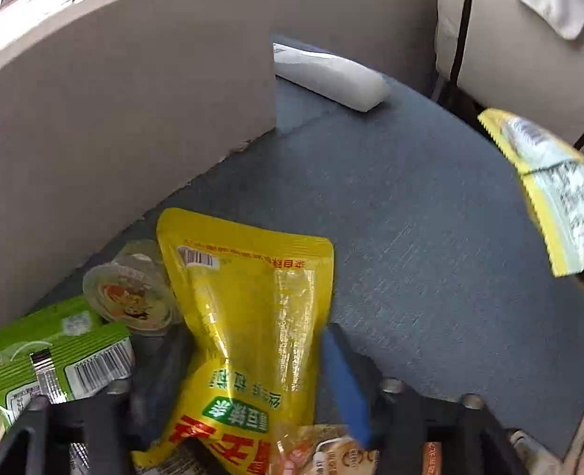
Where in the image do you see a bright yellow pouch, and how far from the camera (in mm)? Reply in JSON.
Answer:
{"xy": [248, 306], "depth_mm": 110}

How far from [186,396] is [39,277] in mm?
108

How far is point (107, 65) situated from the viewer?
0.081 m

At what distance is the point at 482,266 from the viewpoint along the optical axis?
0.149 m

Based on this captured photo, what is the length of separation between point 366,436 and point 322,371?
5.3 centimetres

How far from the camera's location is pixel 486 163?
19.6 centimetres

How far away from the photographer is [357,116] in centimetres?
21.2

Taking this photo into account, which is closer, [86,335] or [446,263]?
[86,335]

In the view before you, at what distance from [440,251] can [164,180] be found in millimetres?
161

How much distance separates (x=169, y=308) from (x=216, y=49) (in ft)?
0.398

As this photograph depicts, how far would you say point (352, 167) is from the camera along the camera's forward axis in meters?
0.182

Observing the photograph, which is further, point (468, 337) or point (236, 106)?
point (236, 106)

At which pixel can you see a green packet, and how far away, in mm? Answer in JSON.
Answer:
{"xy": [60, 353], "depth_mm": 91}

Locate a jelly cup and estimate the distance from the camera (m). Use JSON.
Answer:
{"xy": [130, 292], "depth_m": 0.105}

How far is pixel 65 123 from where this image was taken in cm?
8.1

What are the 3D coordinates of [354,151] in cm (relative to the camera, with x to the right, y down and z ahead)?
(4.3, -5.8, 19.0)

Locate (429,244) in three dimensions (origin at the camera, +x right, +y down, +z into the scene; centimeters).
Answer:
(8.0, 0.3, 15.5)

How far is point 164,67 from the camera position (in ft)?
0.333

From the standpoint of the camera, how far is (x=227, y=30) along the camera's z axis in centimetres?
11.0
